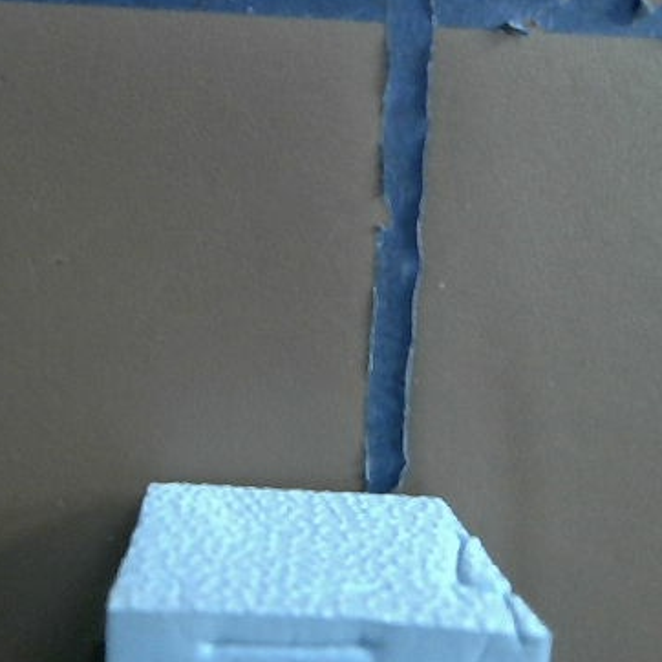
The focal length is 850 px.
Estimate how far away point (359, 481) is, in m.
0.175
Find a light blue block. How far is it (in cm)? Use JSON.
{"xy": [236, 576], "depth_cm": 12.7}
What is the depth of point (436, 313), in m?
0.175
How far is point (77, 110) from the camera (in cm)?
17.2
